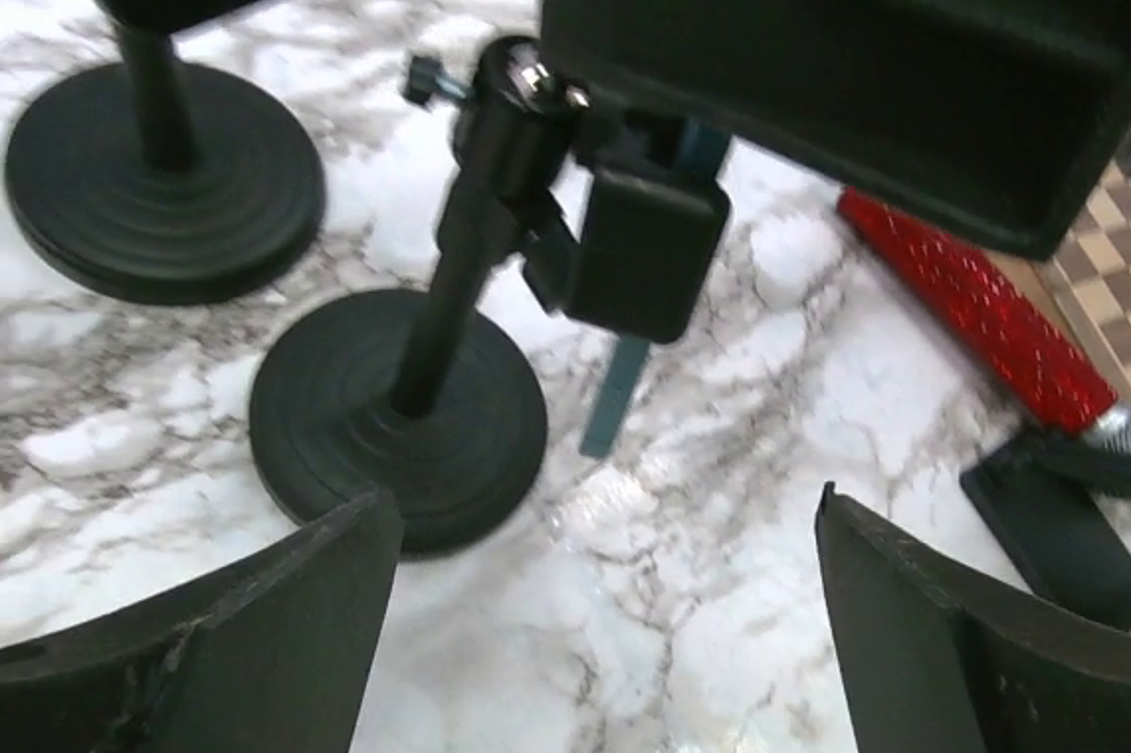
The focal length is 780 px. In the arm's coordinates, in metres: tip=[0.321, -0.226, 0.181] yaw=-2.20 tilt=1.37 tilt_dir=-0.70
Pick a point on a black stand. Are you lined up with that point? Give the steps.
Black stand: pixel (191, 201)
Where the gripper would land if lowered vertically: (471, 662)
Gap right in the picture ≈ -0.130 m
Gap up in the picture ≈ 0.159 m
Picture right, in the arm's axes = (cos(yaw), sin(yaw)) = (cos(-2.20), sin(-2.20)) = (-0.589, -0.808)
Picture up, in the arm's axes = (-sin(yaw), cos(yaw)) = (0.808, -0.589)
Move = gap right × picture right + gap up × picture up = -0.130 × (-0.589, -0.808) + 0.159 × (0.808, -0.589) = (0.205, 0.011) m
Goal = tip + move = (0.321, -0.226) + (0.205, 0.011) = (0.526, -0.215) m
Length of the move = √(0.205² + 0.011²) = 0.205 m
Lined up (within 0.02 m)? 0.205 ≥ 0.02, so no
